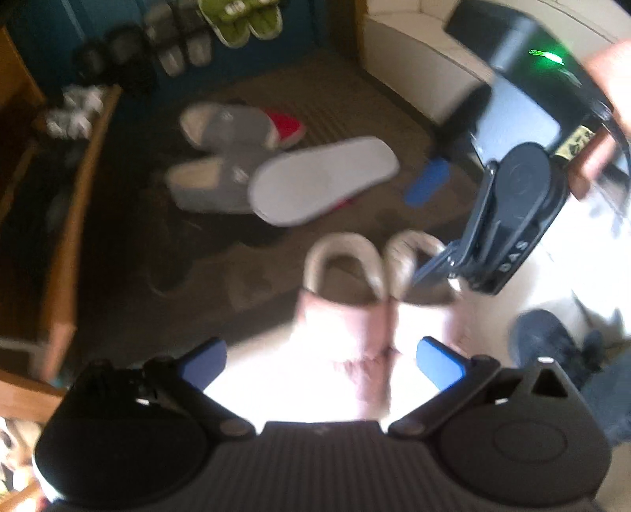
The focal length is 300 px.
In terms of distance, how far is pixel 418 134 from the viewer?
0.544 meters

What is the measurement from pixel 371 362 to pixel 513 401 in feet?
0.875

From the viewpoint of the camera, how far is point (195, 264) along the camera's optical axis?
46.1 cm

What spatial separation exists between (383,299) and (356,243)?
0.261ft

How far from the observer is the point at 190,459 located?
4.6cm

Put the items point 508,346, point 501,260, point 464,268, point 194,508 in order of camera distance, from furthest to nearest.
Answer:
point 508,346, point 464,268, point 501,260, point 194,508

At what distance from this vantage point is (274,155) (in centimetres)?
46.5

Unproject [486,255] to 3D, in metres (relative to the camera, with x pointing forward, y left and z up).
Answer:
(0.141, -0.088, 0.009)

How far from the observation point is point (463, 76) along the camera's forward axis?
39.9cm

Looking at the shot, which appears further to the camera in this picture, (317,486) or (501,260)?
(501,260)

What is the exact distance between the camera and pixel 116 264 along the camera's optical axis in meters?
0.484

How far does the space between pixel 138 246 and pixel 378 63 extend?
73.3 centimetres

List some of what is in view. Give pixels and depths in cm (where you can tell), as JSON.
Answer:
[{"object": "wooden shoe rack", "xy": [75, 213], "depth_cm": 24.6}, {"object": "pink slippers", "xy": [367, 303]}, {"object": "dark mat", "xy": [221, 276], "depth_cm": 44.5}]

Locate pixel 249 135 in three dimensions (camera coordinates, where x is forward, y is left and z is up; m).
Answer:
(0.490, 0.137, 0.250)

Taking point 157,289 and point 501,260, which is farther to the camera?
point 157,289

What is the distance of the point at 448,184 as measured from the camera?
48.1 cm

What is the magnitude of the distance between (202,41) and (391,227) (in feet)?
2.567

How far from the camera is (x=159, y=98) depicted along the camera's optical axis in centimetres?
71.3
